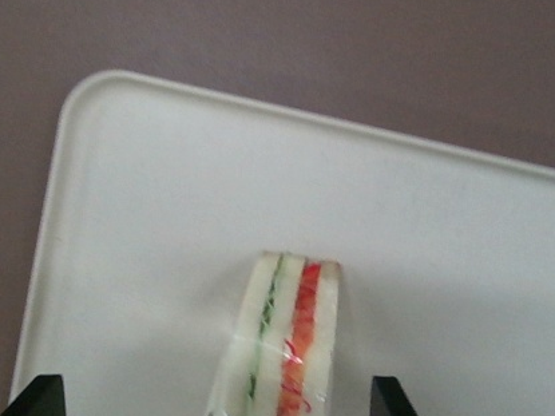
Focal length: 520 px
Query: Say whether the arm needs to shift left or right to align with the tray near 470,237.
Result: right
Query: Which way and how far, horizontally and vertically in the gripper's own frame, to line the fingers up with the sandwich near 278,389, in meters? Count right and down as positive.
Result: (0.021, 0.037)
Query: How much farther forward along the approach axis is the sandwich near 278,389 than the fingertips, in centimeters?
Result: 6.6
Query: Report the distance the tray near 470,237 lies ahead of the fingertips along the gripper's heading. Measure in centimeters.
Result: 13.4
